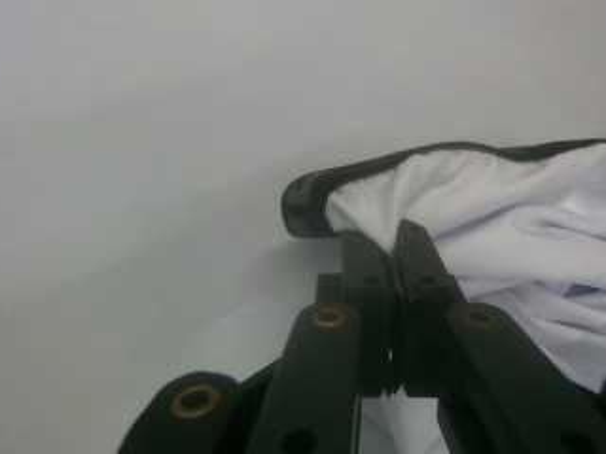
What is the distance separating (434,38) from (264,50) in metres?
0.10

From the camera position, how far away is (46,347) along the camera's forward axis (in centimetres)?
13.1

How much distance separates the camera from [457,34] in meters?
0.24

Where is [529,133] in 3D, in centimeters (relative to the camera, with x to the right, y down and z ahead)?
(12.3, -5.1, 21.3)

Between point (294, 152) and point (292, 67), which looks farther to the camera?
point (292, 67)

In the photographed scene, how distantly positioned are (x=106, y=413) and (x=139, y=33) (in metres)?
0.16

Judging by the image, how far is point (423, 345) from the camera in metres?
0.08

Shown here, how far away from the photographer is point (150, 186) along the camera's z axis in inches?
6.30

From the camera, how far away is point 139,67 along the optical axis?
18.2 centimetres

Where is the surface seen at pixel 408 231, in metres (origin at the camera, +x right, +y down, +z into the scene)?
(0.028, 0.001, 0.106)

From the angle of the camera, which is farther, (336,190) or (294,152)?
(294,152)

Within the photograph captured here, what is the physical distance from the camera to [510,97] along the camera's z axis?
22.2 cm

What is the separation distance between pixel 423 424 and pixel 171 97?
0.512 feet

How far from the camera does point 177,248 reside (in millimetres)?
151

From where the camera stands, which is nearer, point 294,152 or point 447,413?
point 447,413

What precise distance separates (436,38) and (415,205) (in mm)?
148

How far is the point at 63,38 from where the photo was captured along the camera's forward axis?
0.18 m
